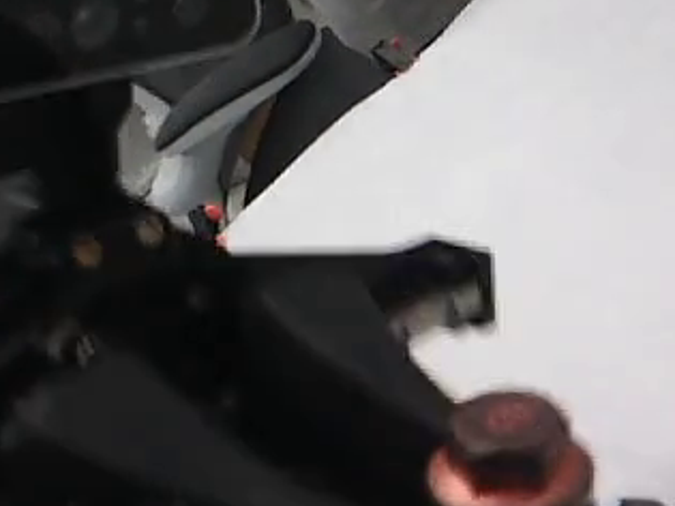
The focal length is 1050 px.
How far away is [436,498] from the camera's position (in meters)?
0.12

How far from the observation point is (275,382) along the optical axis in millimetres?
147

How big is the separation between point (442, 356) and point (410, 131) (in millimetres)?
193

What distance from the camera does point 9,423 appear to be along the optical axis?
129mm

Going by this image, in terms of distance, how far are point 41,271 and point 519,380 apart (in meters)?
0.27

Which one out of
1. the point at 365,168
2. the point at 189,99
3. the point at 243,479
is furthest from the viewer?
the point at 189,99

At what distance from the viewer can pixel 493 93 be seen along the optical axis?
570 mm

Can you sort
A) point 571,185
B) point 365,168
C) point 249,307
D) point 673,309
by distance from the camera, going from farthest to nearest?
point 365,168 → point 571,185 → point 673,309 → point 249,307

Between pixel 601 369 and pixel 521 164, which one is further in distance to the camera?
pixel 521 164

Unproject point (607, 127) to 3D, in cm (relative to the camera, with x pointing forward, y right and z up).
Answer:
(48.3, 12.5, 5.8)

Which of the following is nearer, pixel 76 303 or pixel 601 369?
pixel 76 303

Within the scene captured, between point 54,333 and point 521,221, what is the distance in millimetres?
347

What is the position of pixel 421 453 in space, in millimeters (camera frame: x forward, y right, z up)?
(136, 11, -26)

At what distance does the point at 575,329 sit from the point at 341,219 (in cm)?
20.1

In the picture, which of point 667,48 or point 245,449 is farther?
point 667,48

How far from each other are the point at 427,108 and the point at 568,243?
188 millimetres

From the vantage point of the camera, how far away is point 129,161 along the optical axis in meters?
0.18

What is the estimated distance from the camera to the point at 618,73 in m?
0.51

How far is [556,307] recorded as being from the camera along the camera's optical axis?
0.42m

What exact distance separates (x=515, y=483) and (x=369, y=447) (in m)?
0.03

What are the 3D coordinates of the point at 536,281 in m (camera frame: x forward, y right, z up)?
(0.437, 0.084, -0.012)

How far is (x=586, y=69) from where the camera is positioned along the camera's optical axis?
529mm

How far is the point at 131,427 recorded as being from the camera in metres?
0.13
